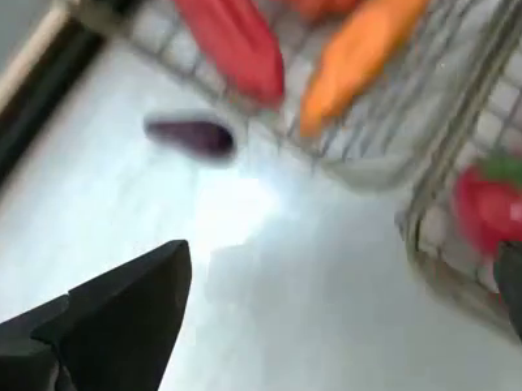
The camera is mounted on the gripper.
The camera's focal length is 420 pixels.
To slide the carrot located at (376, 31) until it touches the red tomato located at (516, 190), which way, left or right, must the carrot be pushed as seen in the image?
right
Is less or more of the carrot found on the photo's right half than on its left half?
more
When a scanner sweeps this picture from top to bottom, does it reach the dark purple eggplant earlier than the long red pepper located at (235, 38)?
no
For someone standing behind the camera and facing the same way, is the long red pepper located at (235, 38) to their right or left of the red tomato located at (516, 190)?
left
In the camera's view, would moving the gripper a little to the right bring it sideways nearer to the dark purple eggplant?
no
